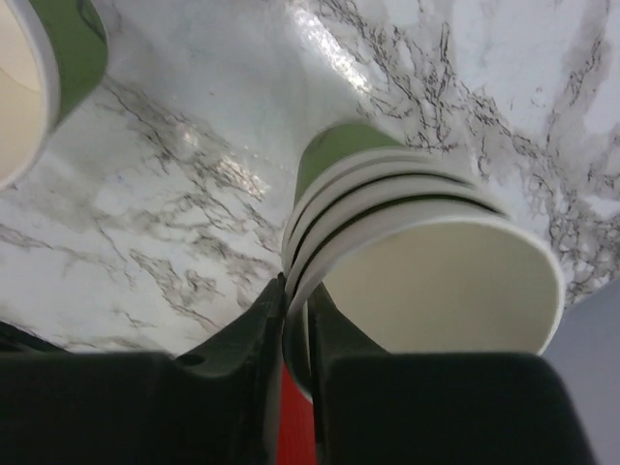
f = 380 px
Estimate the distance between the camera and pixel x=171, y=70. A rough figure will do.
212 millimeters
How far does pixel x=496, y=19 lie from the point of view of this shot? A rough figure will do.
222 millimeters
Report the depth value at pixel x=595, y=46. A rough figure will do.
239 millimeters
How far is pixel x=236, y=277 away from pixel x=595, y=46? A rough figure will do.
288 millimeters
